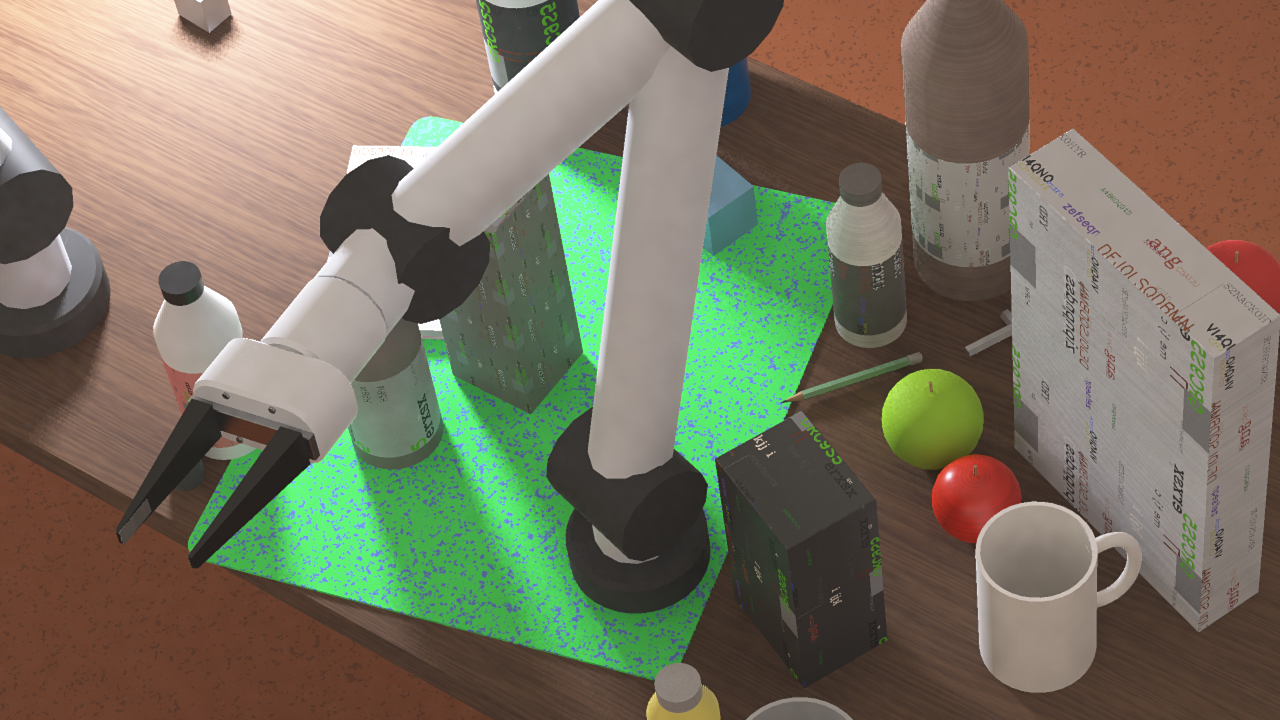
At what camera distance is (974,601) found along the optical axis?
225.0 centimetres

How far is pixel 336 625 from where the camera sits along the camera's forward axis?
2.313m

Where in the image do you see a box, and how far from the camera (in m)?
[1140, 376], 2.080 m

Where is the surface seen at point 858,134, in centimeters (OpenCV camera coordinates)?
(17.0, -17.5, 252.6)

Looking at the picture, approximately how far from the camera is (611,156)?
2.536 m

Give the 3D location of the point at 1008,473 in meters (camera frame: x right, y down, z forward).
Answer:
(0.256, 0.079, 2.255)

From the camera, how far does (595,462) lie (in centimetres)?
219.2

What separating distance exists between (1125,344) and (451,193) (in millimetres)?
440

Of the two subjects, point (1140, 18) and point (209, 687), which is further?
point (1140, 18)

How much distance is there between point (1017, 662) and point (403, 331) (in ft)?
1.591

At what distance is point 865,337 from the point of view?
2.387 m

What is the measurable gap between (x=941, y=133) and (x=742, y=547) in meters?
0.330

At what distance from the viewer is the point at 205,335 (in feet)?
7.517

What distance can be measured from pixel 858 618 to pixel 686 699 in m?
0.164

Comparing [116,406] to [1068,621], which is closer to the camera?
[1068,621]

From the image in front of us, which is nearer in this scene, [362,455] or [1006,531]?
[1006,531]

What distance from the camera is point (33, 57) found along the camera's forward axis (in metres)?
2.672

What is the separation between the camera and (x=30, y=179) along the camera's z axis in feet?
7.707
